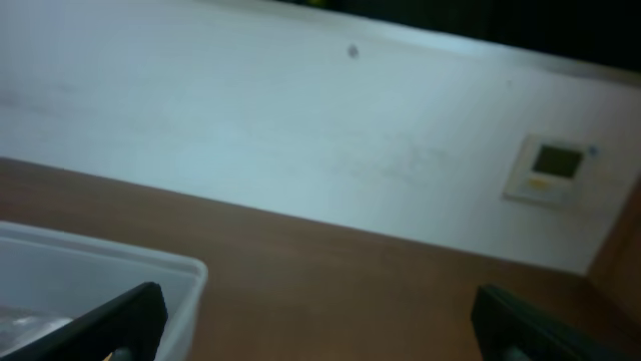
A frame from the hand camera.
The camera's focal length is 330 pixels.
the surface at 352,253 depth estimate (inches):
23
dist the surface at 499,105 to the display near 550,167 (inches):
6
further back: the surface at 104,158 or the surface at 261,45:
surface at 104,158
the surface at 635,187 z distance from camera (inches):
24
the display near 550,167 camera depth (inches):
24
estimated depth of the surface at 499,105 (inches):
23
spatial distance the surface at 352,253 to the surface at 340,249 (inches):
1
